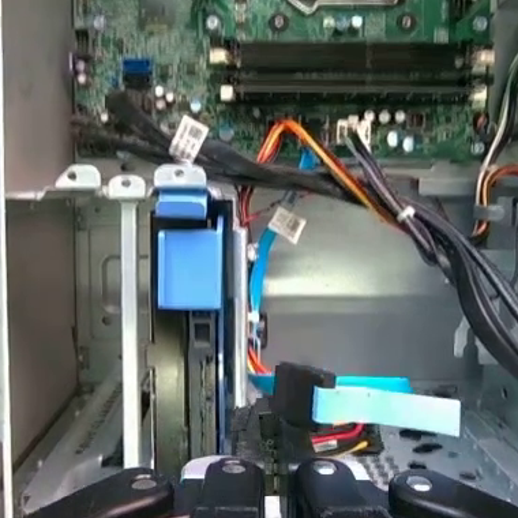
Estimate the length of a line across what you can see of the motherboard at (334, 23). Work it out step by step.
Actual span ~ 24.2 cm
Endpoints: (75, 23), (490, 23)
Span in pixels = 490 - 75 = 415 px
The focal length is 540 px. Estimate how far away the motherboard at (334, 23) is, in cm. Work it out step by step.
Depth = focal length * actual span / span in pixels = 540 * 24.2 / 415 = 31.5 cm
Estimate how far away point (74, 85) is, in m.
0.316
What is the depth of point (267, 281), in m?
0.340
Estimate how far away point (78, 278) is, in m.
0.334
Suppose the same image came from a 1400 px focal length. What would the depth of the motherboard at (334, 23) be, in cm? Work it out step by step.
Depth = focal length * actual span / span in pixels = 1400 * 24.2 / 415 = 81.6 cm
